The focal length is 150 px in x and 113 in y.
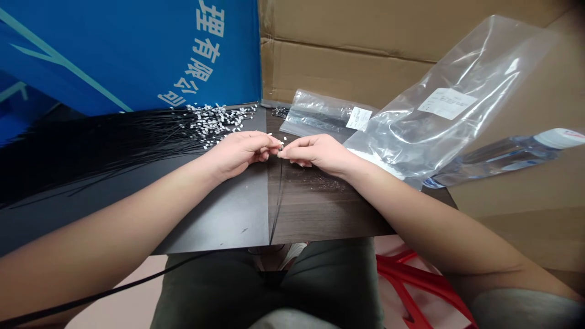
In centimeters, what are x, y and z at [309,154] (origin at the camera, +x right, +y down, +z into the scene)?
(3.4, -2.2, 22.1)

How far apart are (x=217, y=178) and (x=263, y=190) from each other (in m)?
0.09

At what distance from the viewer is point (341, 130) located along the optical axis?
38.0 centimetres

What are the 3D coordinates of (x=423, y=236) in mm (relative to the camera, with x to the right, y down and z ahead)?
(193, 133, 205)

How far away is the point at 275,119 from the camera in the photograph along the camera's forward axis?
1.361 feet

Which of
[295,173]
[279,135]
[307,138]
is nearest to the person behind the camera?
[307,138]

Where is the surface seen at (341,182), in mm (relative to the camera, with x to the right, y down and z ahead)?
(113, 47, 300)

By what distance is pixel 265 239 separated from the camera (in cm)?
22.4

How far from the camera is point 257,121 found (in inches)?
15.50

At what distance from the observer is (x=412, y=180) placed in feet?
0.94

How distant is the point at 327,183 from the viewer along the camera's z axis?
0.30 meters

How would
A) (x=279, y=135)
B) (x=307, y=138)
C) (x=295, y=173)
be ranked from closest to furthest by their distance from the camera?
(x=307, y=138)
(x=295, y=173)
(x=279, y=135)

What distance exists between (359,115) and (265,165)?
29.0 cm

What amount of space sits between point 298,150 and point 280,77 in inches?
10.53

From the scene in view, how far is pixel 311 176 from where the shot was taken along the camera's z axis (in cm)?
30.3

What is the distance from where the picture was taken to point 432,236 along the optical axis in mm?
200

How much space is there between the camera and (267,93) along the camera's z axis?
384mm

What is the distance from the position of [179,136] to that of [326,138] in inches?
12.45

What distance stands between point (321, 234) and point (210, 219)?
184 mm

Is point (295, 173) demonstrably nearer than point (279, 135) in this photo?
Yes

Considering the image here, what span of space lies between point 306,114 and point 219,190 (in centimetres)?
31.3
